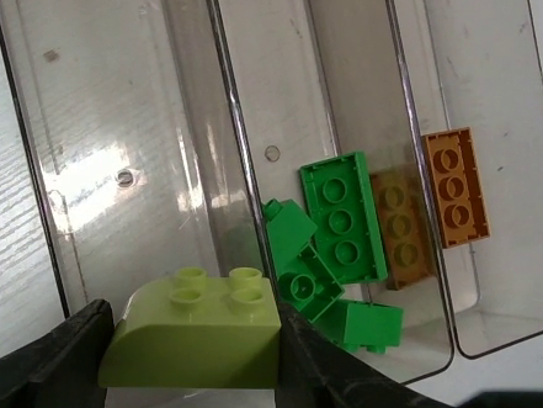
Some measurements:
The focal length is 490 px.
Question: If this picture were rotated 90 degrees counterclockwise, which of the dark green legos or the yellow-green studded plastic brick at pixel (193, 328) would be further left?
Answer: the dark green legos

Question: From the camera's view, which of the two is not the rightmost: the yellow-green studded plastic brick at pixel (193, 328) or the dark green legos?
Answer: the yellow-green studded plastic brick

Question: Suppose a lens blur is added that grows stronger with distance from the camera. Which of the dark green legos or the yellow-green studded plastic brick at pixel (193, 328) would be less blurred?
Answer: the yellow-green studded plastic brick

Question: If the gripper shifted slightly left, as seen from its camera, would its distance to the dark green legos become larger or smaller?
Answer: larger

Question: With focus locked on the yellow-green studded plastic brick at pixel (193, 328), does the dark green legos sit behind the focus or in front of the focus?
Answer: behind the focus

